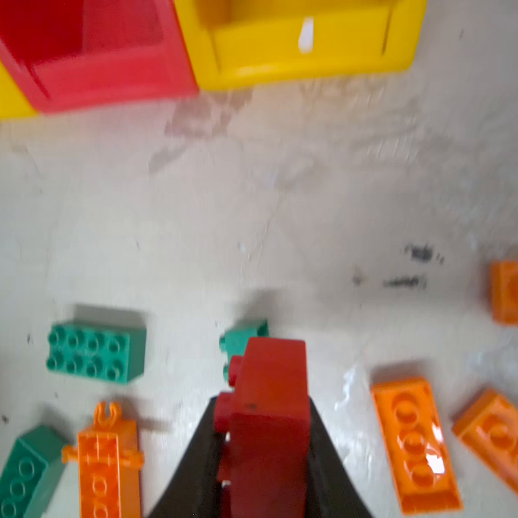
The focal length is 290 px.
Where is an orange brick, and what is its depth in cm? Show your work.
Pixel: (403, 400)
Endpoints: (387, 455), (443, 440)
Apparent size = √((443 − 387)² + (455 − 440)²) = 58 px
Physical size ≈ 3.1 cm
Depth = focal length × physical size ÷ apparent size = 290 × 3.1 ÷ 58 = 15.5 cm
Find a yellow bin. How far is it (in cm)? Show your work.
Pixel: (254, 42)
Endpoints: (186, 44), (416, 44)
Apparent size = 416 − 186 = 230 px
Physical size ≈ 11.9 cm
Depth = focal length × physical size ÷ apparent size = 290 × 11.9 ÷ 230 = 15.0 cm
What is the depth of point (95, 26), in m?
0.23
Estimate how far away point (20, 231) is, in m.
0.24
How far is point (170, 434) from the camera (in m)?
0.20
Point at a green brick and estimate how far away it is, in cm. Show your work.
Pixel: (98, 353)
Endpoints: (50, 349), (144, 357)
Apparent size = √((144 − 50)² + (357 − 349)²) = 94 px
Physical size ≈ 6.6 cm
Depth = focal length × physical size ÷ apparent size = 290 × 6.6 ÷ 94 = 20.4 cm
